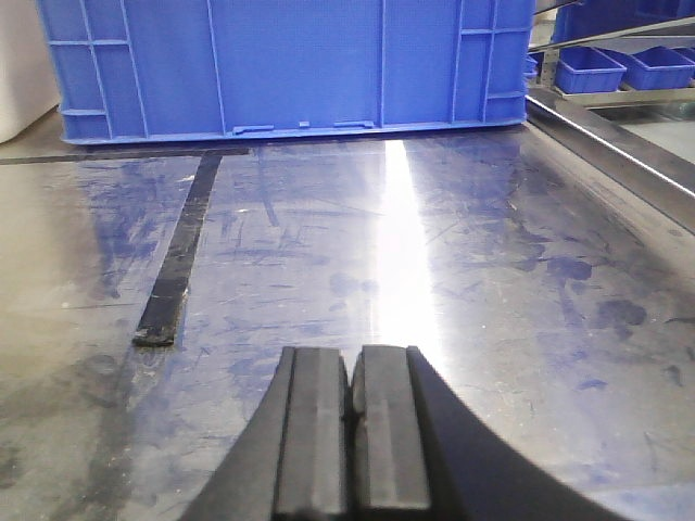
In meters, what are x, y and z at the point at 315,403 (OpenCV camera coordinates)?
(-0.005, 0.026, 0.090)

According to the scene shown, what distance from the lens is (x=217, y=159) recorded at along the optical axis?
0.456 meters

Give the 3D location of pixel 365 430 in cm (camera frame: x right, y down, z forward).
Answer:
(0.3, 2.9, 8.6)

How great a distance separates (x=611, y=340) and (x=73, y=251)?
0.966ft

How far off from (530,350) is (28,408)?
210 mm

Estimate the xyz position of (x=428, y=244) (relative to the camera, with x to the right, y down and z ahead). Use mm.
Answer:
(50, -1, 325)

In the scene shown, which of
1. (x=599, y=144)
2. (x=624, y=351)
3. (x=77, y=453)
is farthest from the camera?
(x=599, y=144)

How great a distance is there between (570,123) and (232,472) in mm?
464

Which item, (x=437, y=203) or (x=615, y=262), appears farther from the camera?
(x=437, y=203)

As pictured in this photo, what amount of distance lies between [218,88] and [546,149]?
0.951 feet

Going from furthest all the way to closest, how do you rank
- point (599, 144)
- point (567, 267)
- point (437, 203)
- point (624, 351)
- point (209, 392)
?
point (599, 144) → point (437, 203) → point (567, 267) → point (624, 351) → point (209, 392)

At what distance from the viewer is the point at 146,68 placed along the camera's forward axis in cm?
45.2

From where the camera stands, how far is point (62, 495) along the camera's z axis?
0.180 meters

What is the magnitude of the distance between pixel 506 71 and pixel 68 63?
0.372 m

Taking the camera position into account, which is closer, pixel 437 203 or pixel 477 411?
pixel 477 411

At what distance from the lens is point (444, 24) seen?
459 millimetres

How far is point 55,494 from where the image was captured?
0.180m

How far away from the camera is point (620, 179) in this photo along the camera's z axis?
401 mm

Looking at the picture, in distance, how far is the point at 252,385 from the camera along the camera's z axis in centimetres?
22.4

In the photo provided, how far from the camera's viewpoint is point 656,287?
0.948ft

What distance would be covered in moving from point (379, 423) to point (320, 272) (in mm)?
211

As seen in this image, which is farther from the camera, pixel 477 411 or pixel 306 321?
pixel 306 321

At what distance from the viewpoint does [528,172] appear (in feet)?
1.401
